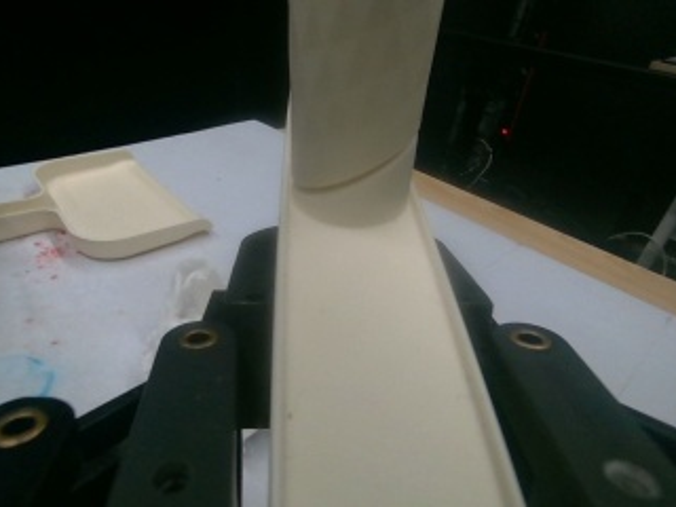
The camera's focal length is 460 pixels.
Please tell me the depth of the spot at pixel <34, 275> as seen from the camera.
about 0.305m
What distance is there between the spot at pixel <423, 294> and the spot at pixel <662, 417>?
about 0.269m
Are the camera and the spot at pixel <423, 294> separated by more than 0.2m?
no
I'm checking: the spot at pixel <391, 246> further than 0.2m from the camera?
no
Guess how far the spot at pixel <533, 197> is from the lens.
about 1.892m
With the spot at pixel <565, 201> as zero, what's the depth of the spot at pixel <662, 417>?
about -1.494m
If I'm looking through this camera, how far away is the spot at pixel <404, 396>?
about 0.068m
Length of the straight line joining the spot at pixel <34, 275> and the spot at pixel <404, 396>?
about 0.325m
